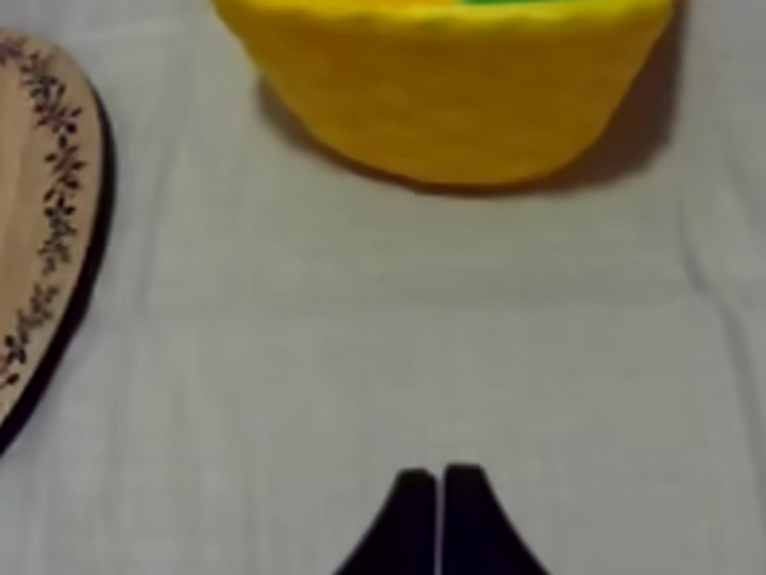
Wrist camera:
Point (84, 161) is 1.5 cm above the work surface.
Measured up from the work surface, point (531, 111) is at 5.7 cm.
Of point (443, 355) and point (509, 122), point (509, 122) is higher.
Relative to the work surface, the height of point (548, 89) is 7.0 cm.
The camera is 27.9 cm above the work surface.
